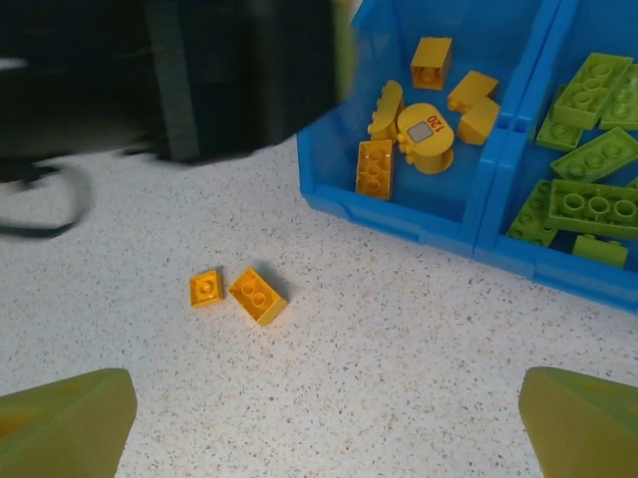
How much farther from the camera is the spot at pixel column 199, row 462 than the spot at pixel column 608, row 348, in centimeters? -> 5.6cm more distance.
is the spot at pixel column 506, row 404 nearer to camera compared to the spot at pixel column 10, row 252 -> yes
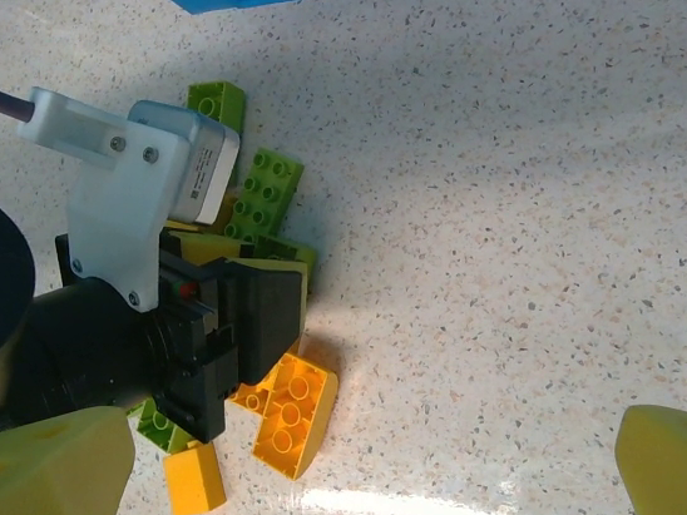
is the spot at pixel column 74, row 468 nearer to camera compared to the spot at pixel column 617, row 366 -> yes
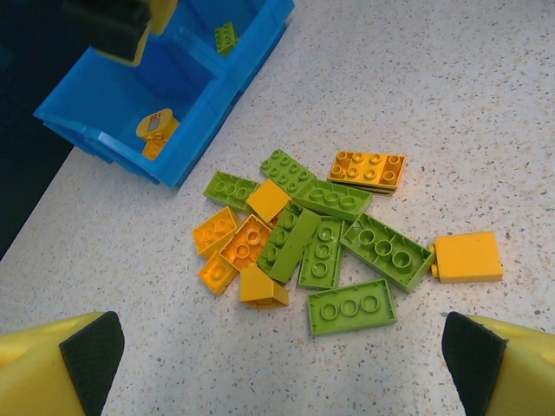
is the spot at pixel column 339, row 237 nearer to camera compared to the spot at pixel column 197, row 156 -> yes
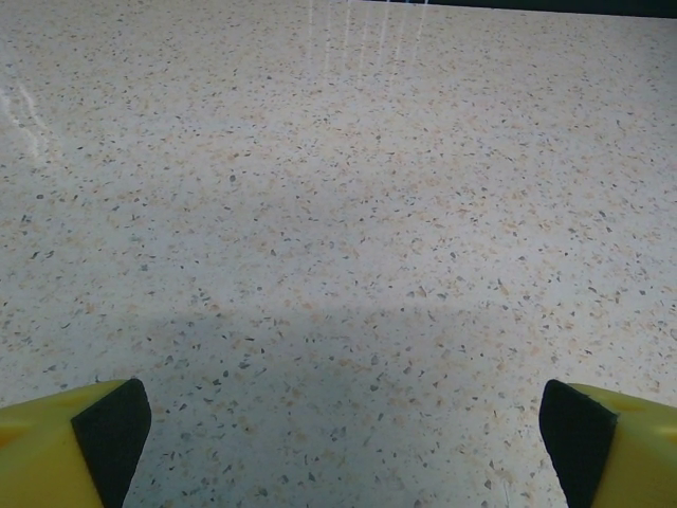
is the spot at pixel column 293, row 491 nearer to camera compared to the spot at pixel column 134, row 436 -> no
